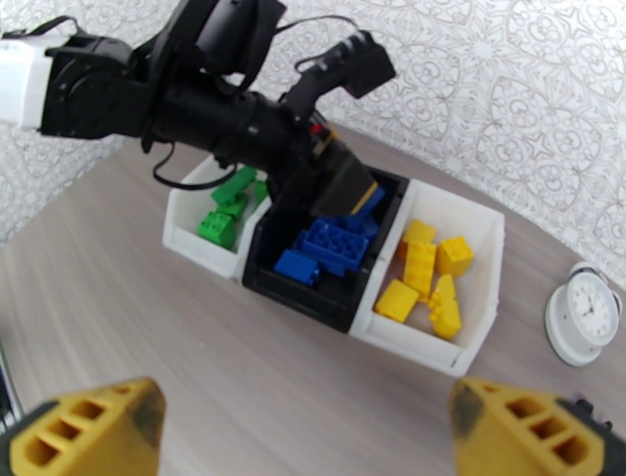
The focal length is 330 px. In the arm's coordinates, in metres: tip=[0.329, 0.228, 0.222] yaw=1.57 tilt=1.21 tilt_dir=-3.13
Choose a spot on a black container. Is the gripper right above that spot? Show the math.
Black container: pixel (331, 301)
Spot straight below the gripper: (321, 453)
Offset right in the image ≈ 0.012 m
Offset up in the image ≈ 0.137 m
Image right, in the arm's axes = (cos(yaw), sin(yaw)) = (cos(1.57), sin(1.57)) = (0.001, 1.000)
Image up, in the arm's axes = (-sin(yaw), cos(yaw)) = (-1.000, 0.001)
Move = offset right × image right + offset up × image up = 0.012 × (0.001, 1.000) + 0.137 × (-1.000, 0.001) = (-0.137, 0.012) m
Target = tip + move = (0.329, 0.228) + (-0.137, 0.012) = (0.192, 0.240) m
Distance to move = √((-0.137)² + 0.012²) = 0.138 m
Lined up (within 0.02 m)? 0.138 ≥ 0.02, so no
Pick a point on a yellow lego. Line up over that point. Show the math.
Yellow lego: pixel (444, 308)
Spot straight below the gripper: (321, 453)
Offset right in the image ≈ 0.127 m
Offset up in the image ≈ 0.131 m
Image right, in the arm's axes = (cos(yaw), sin(yaw)) = (cos(1.57), sin(1.57)) = (0.001, 1.000)
Image up, in the arm's axes = (-sin(yaw), cos(yaw)) = (-1.000, 0.001)
Move = offset right × image right + offset up × image up = 0.127 × (0.001, 1.000) + 0.131 × (-1.000, 0.001) = (-0.131, 0.127) m
Target = tip + move = (0.329, 0.228) + (-0.131, 0.127) = (0.198, 0.355) m
Distance to move = √((-0.131)² + 0.127²) = 0.182 m
Lined up before moving (within 0.02 m)? 0.182 ≥ 0.02, so no
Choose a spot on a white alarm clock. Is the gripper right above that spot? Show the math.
White alarm clock: pixel (574, 319)
Spot straight below the gripper: (321, 453)
Offset right in the image ≈ 0.293 m
Offset up in the image ≈ 0.086 m
Image right, in the arm's axes = (cos(yaw), sin(yaw)) = (cos(1.57), sin(1.57)) = (0.001, 1.000)
Image up, in the arm's axes = (-sin(yaw), cos(yaw)) = (-1.000, 0.001)
Move = offset right × image right + offset up × image up = 0.293 × (0.001, 1.000) + 0.086 × (-1.000, 0.001) = (-0.086, 0.293) m
Target = tip + move = (0.329, 0.228) + (-0.086, 0.293) = (0.243, 0.521) m
Distance to move = √((-0.086)² + 0.293²) = 0.305 m
Lined up (within 0.02 m)? 0.305 ≥ 0.02, so no
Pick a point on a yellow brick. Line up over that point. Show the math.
Yellow brick: pixel (455, 257)
Spot straight below the gripper: (321, 453)
Offset right in the image ≈ 0.152 m
Offset up in the image ≈ 0.188 m
Image right, in the arm's axes = (cos(yaw), sin(yaw)) = (cos(1.57), sin(1.57)) = (0.001, 1.000)
Image up, in the arm's axes = (-sin(yaw), cos(yaw)) = (-1.000, 0.001)
Move = offset right × image right + offset up × image up = 0.152 × (0.001, 1.000) + 0.188 × (-1.000, 0.001) = (-0.188, 0.152) m
Target = tip + move = (0.329, 0.228) + (-0.188, 0.152) = (0.141, 0.380) m
Distance to move = √((-0.188)² + 0.152²) = 0.242 m
Lined up before moving (within 0.02 m)? 0.242 ≥ 0.02, so no
